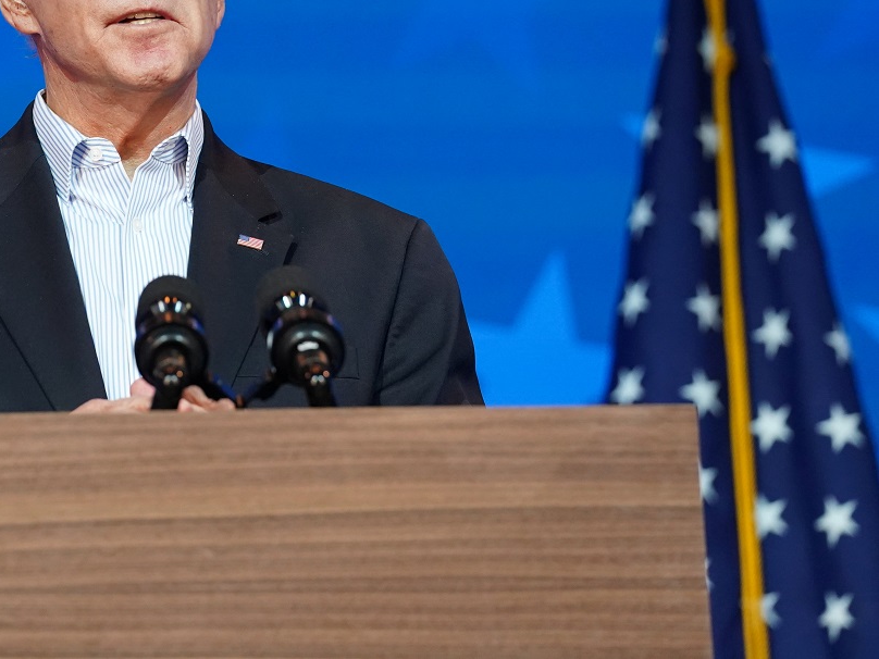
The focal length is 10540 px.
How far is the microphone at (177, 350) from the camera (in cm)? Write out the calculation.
Edge pixels: (175, 275), (212, 398)
True span parallel to the image plane: about 8.8 cm
Span in the image = sqrt((212 - 175)^2 + (398 - 275)^2) = 128 px
Depth = focal length * true span / span in the image = 10540 * 8.8 / 128 = 724.6 cm
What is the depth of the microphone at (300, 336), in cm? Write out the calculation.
Edge pixels: (283, 265), (265, 399)
True span parallel to the image plane: about 9.1 cm
Span in the image = sqrt((283 - 265)^2 + (399 - 265)^2) = 135 px
Depth = focal length * true span / span in the image = 10540 * 9.1 / 135 = 710.5 cm
